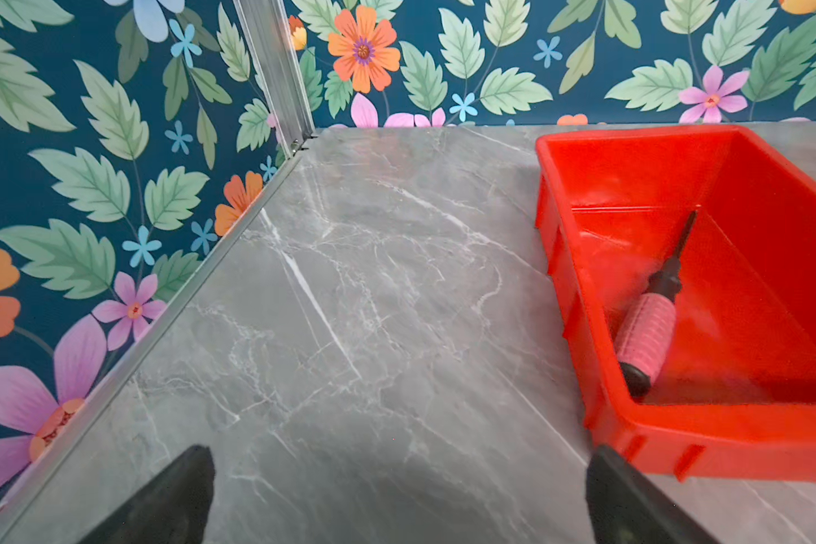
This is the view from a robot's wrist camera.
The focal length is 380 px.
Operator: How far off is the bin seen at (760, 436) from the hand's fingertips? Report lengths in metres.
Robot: 0.122 metres
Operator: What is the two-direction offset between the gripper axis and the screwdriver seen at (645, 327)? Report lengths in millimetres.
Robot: Right 122 millimetres / down 35 millimetres
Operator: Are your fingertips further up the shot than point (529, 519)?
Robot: Yes
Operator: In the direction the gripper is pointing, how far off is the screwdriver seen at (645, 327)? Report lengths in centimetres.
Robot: 9.5 centimetres
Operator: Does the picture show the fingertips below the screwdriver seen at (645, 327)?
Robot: Yes
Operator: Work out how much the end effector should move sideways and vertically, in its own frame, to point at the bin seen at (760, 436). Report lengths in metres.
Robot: Right 0.117 metres / down 0.022 metres
